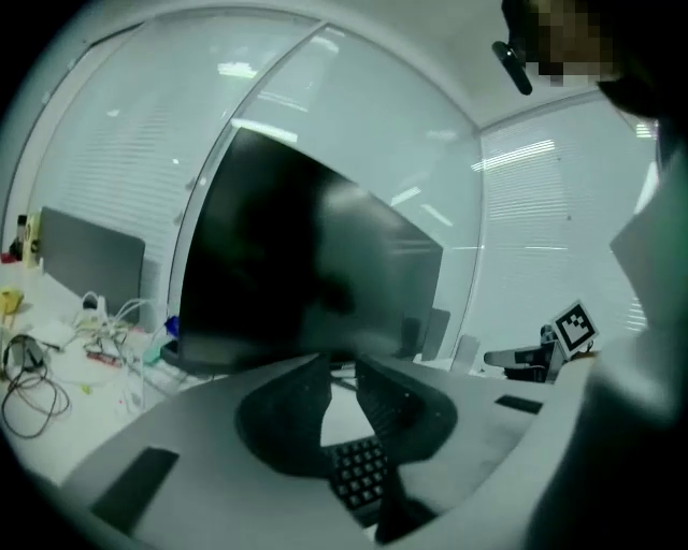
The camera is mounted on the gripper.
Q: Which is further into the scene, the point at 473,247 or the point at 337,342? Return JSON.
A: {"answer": "point at 473,247"}
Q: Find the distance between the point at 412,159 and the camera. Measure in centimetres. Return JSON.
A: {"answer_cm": 52.1}
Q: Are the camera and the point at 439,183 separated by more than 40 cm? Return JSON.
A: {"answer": true}
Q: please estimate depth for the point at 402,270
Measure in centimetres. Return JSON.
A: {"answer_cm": 36.5}
